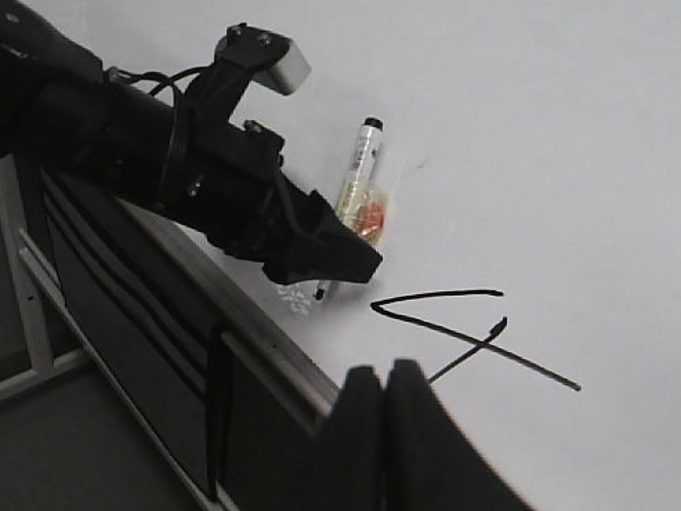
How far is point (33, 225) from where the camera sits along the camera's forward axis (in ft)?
3.602

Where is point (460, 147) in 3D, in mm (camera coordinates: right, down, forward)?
(80, -73, 446)

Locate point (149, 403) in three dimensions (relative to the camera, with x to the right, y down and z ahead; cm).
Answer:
(-23.2, 18.1, 85.6)

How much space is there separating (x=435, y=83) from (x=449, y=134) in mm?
43

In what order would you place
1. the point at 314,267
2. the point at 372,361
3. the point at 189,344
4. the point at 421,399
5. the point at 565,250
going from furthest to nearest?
the point at 189,344 → the point at 372,361 → the point at 565,250 → the point at 314,267 → the point at 421,399

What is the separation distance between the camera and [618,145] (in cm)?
39.7

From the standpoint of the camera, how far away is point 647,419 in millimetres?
348

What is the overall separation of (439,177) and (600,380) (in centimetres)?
16.4

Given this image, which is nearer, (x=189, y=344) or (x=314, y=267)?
(x=314, y=267)

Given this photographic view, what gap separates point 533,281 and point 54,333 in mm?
1170

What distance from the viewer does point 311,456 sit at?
0.280 ft

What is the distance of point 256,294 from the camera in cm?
48.5

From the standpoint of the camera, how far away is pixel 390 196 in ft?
1.508

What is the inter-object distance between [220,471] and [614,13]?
62.2 cm

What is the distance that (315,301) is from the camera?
1.511 ft

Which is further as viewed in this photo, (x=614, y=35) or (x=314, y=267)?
(x=614, y=35)

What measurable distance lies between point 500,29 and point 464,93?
5.1 centimetres

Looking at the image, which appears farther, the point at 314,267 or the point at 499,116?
the point at 499,116

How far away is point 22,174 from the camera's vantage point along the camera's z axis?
41.24 inches

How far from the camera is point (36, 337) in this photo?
4.343 ft

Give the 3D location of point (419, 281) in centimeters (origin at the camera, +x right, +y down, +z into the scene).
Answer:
(5.0, 1.6, 43.1)

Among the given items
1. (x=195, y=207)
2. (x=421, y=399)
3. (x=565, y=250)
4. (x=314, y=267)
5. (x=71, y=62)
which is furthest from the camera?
(x=565, y=250)

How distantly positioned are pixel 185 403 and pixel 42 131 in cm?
50.0
